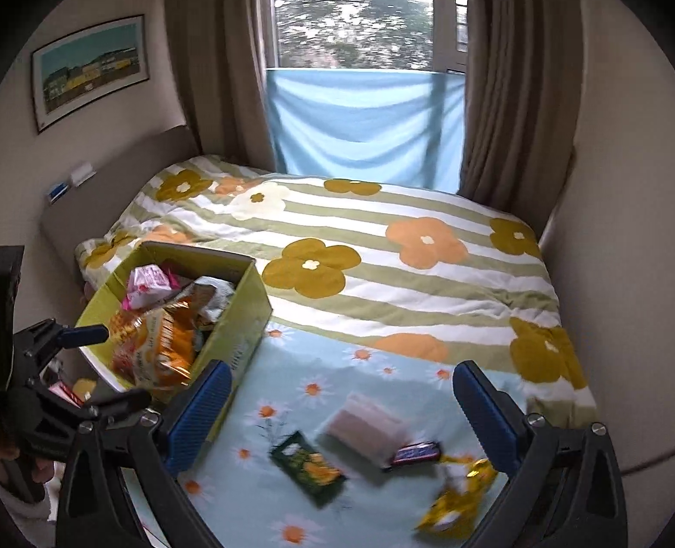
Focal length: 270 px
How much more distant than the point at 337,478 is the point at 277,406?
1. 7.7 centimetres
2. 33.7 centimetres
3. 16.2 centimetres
1
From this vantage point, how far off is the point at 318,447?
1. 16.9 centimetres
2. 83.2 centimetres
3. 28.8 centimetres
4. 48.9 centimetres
3
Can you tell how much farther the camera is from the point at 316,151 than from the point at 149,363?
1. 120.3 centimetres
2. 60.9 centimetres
1
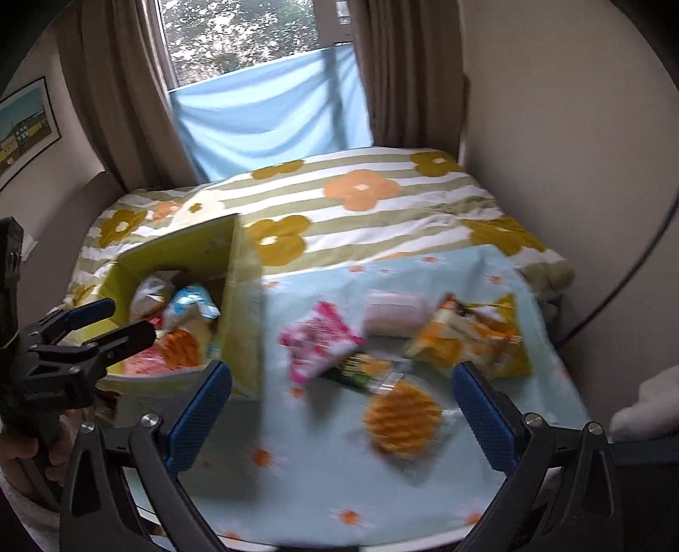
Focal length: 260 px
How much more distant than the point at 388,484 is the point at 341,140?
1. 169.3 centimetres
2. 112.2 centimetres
2
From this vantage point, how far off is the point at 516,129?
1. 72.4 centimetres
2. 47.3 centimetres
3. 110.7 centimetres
1
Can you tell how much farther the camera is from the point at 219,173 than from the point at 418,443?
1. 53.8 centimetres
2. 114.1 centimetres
2
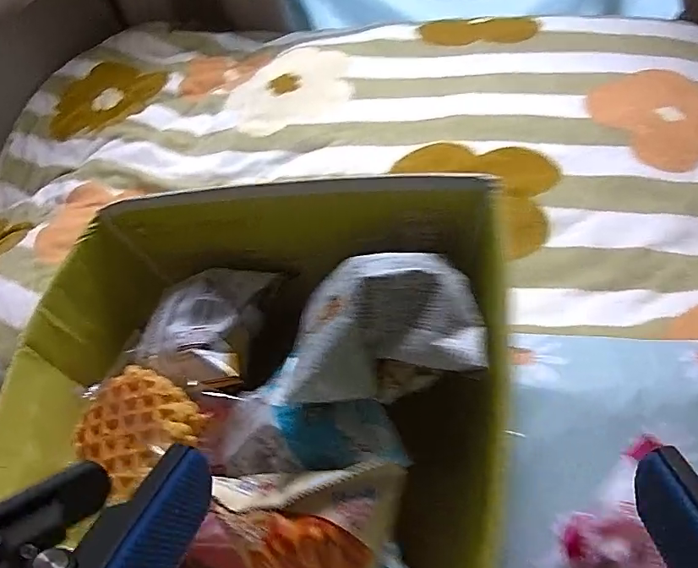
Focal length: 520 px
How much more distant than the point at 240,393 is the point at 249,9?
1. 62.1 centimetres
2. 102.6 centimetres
2
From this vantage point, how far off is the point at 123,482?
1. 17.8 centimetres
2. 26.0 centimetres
2
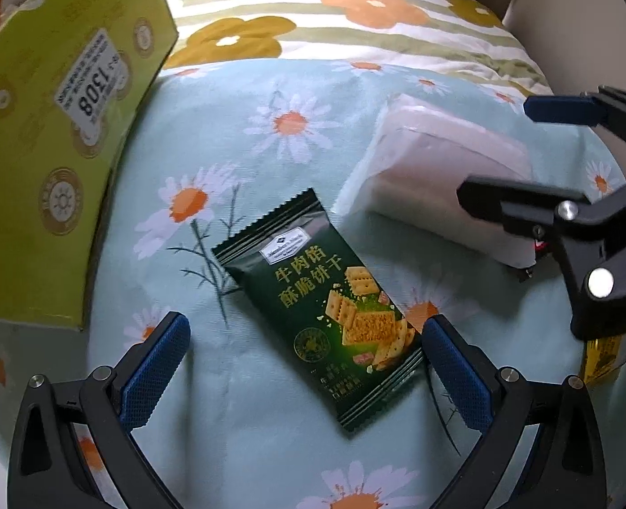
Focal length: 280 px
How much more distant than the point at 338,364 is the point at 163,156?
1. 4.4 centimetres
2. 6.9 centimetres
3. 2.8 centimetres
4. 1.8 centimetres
1
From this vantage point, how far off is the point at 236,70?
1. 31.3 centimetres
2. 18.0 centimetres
2
